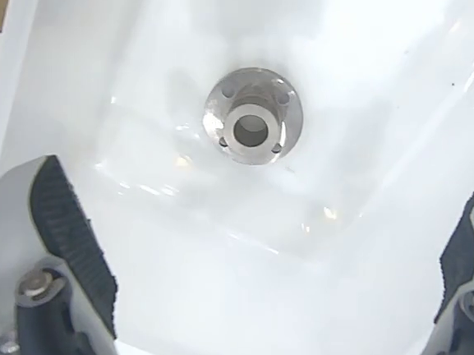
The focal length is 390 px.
* **the small metal flanged bushing at pixel [254, 112] depth (from camera):** 203 mm
* **the small metal flanged bushing at pixel [254, 112] width (real):** 55 mm
